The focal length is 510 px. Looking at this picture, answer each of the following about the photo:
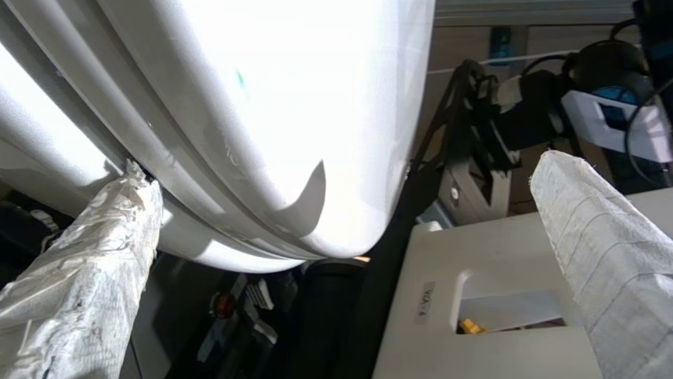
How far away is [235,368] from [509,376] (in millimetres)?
399

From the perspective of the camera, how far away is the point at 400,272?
0.440 meters

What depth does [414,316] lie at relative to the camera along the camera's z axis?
0.391 meters

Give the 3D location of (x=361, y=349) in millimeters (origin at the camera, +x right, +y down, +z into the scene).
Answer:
(19, 127, 400)

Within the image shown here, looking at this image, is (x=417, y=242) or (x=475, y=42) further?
(x=475, y=42)

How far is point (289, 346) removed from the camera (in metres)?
0.471

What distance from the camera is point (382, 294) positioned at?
0.429 metres

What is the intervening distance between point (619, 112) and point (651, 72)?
0.046 m

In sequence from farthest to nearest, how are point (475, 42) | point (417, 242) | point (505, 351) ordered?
point (475, 42) → point (417, 242) → point (505, 351)

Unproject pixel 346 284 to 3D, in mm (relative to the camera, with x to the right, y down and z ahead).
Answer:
(9, 92, 493)

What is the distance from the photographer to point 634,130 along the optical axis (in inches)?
21.34

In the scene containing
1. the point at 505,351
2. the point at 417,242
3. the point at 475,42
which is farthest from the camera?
the point at 475,42

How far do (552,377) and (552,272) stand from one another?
0.088 m

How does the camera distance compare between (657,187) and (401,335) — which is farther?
(657,187)

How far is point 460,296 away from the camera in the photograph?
390 millimetres

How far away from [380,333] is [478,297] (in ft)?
0.269

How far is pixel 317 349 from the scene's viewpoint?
17.71 inches

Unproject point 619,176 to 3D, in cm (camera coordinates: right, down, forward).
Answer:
(31.1, -1.4, 57.6)

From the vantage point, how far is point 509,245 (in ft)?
1.284

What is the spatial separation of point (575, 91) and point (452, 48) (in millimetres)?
712

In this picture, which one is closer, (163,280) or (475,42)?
(163,280)

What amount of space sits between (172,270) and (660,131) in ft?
1.665

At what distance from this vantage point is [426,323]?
1.244 feet
